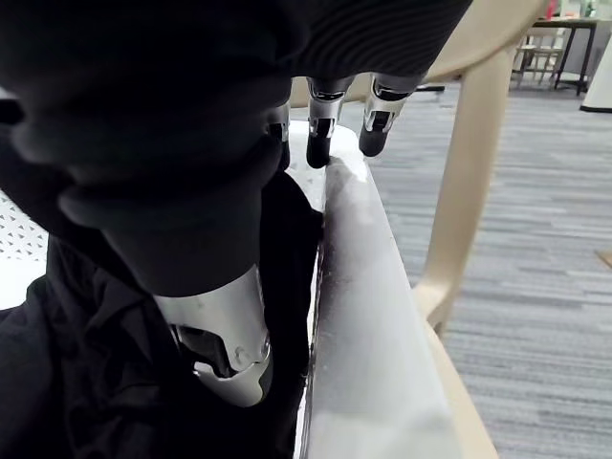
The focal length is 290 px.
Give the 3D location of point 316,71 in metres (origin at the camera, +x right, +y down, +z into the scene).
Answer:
(0.005, -0.041, 0.070)

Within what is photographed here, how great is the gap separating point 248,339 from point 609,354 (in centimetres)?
91.7

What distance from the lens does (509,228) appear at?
1055 millimetres

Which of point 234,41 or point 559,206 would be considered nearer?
point 234,41

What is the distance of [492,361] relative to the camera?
62.3 cm

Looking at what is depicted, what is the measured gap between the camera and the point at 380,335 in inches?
2.90

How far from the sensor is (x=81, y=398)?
114 millimetres

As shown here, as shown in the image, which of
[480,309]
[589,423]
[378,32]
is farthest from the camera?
[480,309]

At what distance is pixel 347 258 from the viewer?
101 mm

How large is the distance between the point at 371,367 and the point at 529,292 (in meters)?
0.950

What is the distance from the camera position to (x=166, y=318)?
6.2cm

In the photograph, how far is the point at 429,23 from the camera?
0.062 m

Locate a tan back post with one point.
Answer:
(469, 172)

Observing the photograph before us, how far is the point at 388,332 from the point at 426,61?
0.237ft

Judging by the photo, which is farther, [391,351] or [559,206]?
[559,206]

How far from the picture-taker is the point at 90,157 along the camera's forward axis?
0.041 meters

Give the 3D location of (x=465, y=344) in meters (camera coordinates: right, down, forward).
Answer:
(0.382, 0.239, 0.661)

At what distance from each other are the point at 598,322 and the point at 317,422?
3.194ft
